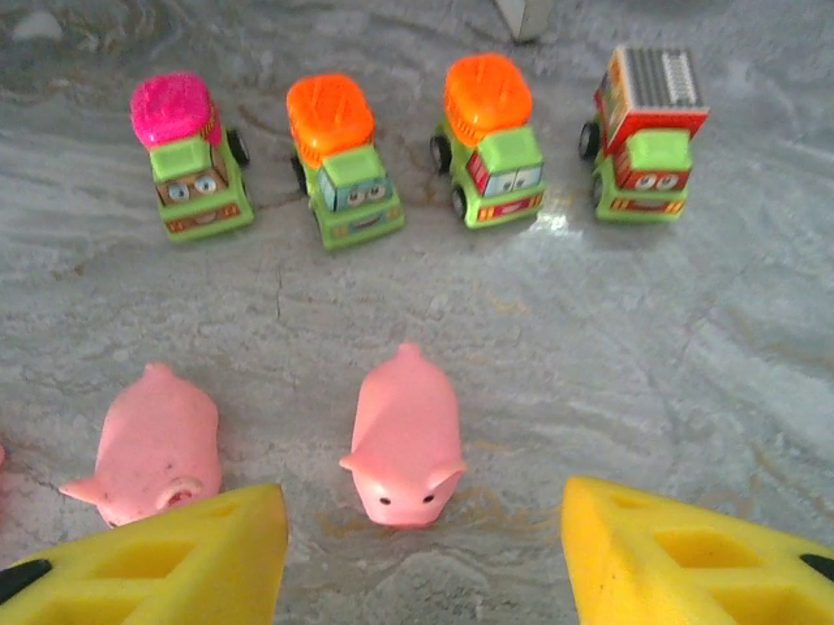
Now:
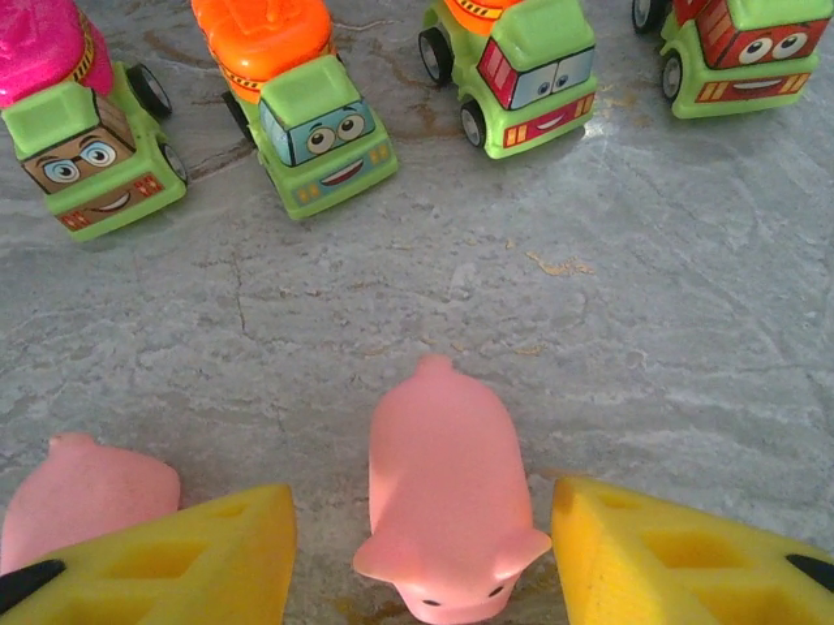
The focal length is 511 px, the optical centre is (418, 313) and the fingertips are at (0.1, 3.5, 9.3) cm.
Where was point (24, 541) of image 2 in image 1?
[123, 424]
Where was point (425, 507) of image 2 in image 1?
[391, 435]
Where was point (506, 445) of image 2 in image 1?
[449, 408]
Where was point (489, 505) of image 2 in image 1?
[431, 440]
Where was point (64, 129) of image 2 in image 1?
[189, 167]
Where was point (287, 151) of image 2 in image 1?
[332, 202]
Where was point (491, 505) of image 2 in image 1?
[433, 440]
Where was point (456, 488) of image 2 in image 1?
[412, 427]
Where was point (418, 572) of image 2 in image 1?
[379, 475]
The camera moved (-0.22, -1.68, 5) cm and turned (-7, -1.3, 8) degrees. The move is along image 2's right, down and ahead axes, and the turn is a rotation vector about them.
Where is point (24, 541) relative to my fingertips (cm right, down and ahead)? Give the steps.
Same point in image 1: (123, 424)
Lens distortion: small
Without the rotation = (123, 424) rotated by (7, 1.3, -8) degrees = (158, 397)
Parallax in y = 397 − 541 = -144 px
Pixels from centre = 397 − 313 = 84 px
Depth = (focal length × move down − pixels from centre × move ahead) / parallax = (511 × (-1.68) − 84 × 5) / (-144) = (-858.48 − 420) / (-144) = -1278.48 / (-144) = 8.9 cm
Right of the camera = (x − centre x) × depth / focal length = (24 − 418) × 8.9 / 511 = -6.9 cm
Down from the camera = (y − centre y) × depth / focal length = (541 − 313) × 8.9 / 511 = 4.0 cm
Offset = (right, down, depth) − fingertips = (-6.9, 4.0, 8.9) − (0.1, 3.5, 9.3) = (-7.0, 0.5, -0.4) cm
Between the fingers? no
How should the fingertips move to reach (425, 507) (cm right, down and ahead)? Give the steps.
Same point in image 1: (391, 435)
Lens distortion: small
Without the rotation = (391, 435) rotated by (7, 1.3, -8) degrees = (416, 372)
Parallax in y = 372 − 507 = -135 px
Pixels from centre = 372 − 313 = 59 px
Depth = (focal length × move down − pixels from centre × move ahead) / parallax = (511 × (-1.68) − 59 × 5) / (-135) = (-858.48 − 295) / (-135) = -1153.48 / (-135) = 8.5 cm
Right of the camera = (x − centre x) × depth / focal length = (425 − 418) × 8.5 / 511 = 0.1 cm
Down from the camera = (y − centre y) × depth / focal length = (507 − 313) × 8.5 / 511 = 3.2 cm
Offset = (right, down, depth) − fingertips = (0.1, 3.2, 8.5) − (0.1, 3.5, 9.3) = (0.0, -0.3, -0.8) cm
Between the fingers? yes
